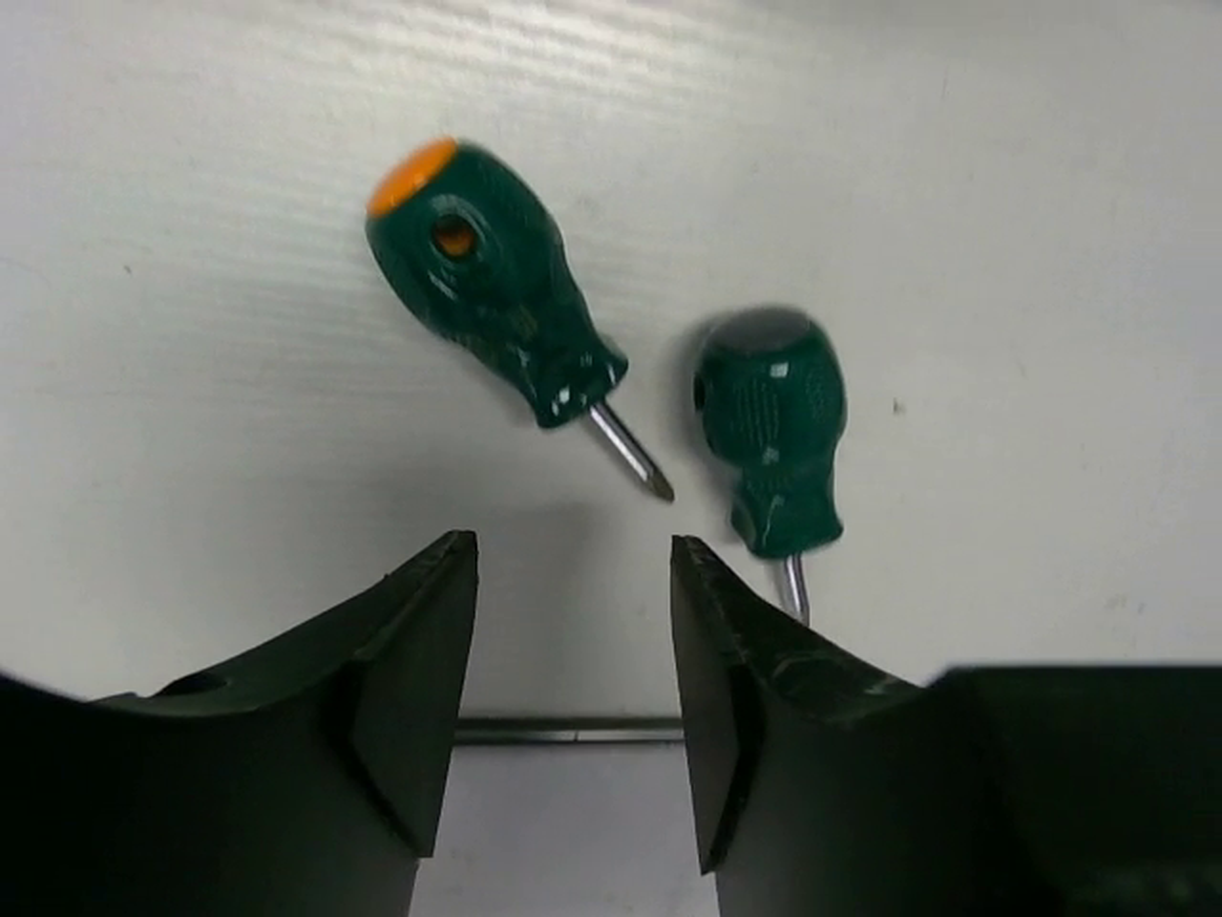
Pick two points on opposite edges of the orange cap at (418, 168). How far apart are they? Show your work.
Real size ≈ 2.1 cm
Opposite edges: (366, 211), (456, 139)
Size in the image = sqrt((456 - 366)^2 + (211 - 139)^2) = 115 px
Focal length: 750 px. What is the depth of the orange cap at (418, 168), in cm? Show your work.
Depth = focal length * real size / size in the image = 750 * 2.1 / 115 = 13.7 cm
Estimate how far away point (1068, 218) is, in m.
0.190
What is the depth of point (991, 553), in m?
0.225
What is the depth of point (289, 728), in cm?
6.5
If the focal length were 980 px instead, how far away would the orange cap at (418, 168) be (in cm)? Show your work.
Depth = focal length * real size / size in the image = 980 * 2.1 / 115 = 17.9 cm
